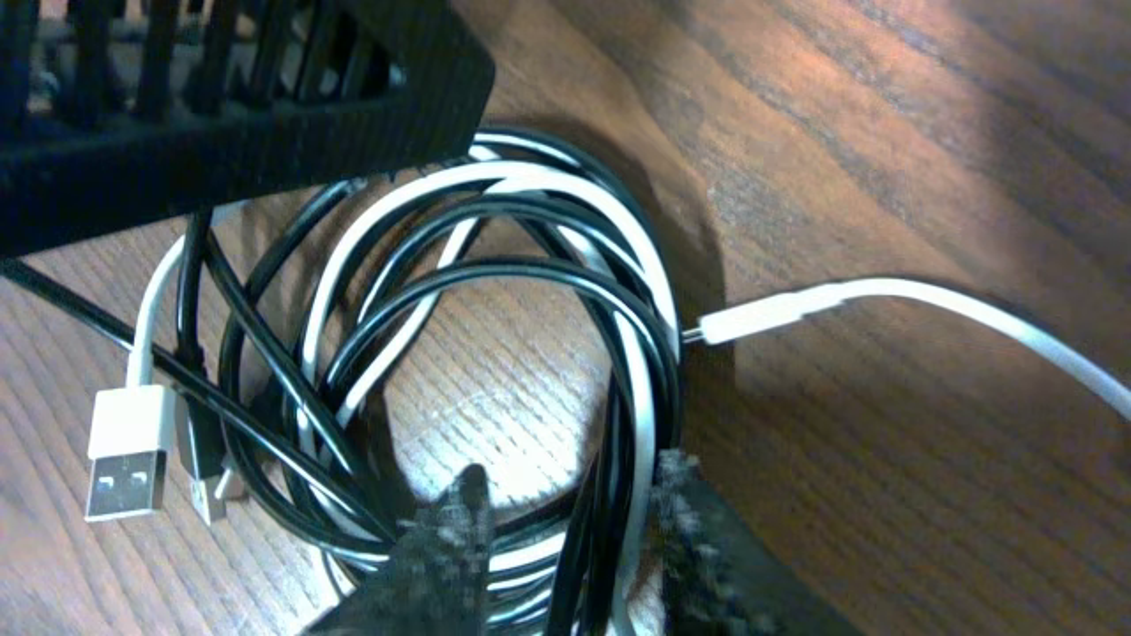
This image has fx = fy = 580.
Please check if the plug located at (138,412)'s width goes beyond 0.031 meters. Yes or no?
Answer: No
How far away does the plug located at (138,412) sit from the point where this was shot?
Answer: Maybe 124 millimeters.
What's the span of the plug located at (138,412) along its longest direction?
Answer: close to 27 millimeters
